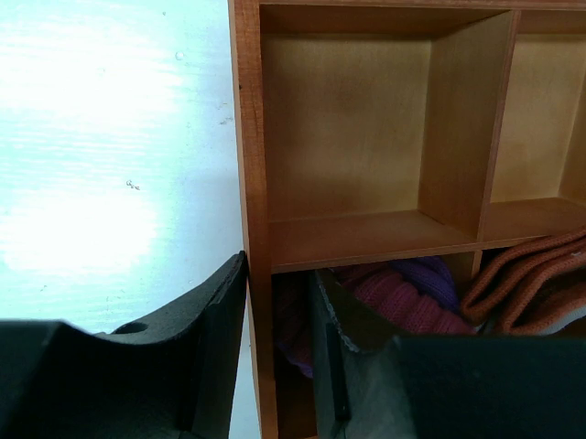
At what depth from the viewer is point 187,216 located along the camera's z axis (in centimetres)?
16.2

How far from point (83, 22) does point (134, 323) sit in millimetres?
120

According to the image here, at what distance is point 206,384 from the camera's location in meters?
0.09

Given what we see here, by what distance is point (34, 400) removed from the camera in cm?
3.5

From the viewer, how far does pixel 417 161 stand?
0.564ft

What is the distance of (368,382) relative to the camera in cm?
4.8

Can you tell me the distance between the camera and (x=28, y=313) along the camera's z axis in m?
0.16

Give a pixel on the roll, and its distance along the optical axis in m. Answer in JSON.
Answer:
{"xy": [396, 297], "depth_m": 0.143}

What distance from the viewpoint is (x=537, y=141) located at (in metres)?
0.18

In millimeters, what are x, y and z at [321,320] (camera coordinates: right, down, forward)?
(8, 27, 100)

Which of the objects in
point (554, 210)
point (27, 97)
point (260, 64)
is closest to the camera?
point (260, 64)

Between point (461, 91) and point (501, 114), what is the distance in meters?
0.02

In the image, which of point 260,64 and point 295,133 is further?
point 295,133

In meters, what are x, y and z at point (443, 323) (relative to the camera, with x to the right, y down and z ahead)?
(0.060, 0.040, 0.141)

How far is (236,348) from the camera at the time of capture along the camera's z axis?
0.428 feet

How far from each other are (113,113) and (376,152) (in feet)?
0.38

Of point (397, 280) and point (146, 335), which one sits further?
point (397, 280)

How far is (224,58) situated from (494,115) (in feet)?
0.35
